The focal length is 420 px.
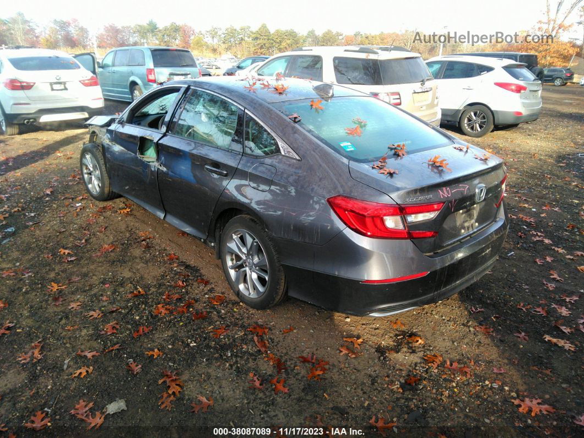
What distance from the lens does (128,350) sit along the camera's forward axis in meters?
2.96

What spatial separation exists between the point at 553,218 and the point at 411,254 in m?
3.73

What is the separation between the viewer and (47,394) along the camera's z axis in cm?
259

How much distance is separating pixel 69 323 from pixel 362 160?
2.52m

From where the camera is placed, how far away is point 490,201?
305 cm

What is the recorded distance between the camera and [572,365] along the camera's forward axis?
282 cm

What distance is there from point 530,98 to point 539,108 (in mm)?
580

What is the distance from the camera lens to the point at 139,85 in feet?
41.3

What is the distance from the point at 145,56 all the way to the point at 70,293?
10.5 meters

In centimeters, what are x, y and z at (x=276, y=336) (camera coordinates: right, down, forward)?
(-12, 87, 312)

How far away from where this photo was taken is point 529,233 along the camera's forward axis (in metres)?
4.81

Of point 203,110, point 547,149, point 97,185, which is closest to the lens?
point 203,110

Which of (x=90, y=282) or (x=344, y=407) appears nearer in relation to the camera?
(x=344, y=407)

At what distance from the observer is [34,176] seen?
22.5 ft

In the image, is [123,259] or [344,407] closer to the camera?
[344,407]

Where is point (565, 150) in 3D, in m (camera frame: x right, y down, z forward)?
(6.02, -1.52, 9.29)

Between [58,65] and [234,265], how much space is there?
9.28 metres

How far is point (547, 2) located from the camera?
158ft

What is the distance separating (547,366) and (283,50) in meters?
68.0

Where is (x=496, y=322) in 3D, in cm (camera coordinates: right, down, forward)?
(158, 80, 326)

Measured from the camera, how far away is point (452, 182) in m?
2.71

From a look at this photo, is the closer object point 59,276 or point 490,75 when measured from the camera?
point 59,276

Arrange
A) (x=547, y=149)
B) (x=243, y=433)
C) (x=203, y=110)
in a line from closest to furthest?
(x=243, y=433) < (x=203, y=110) < (x=547, y=149)
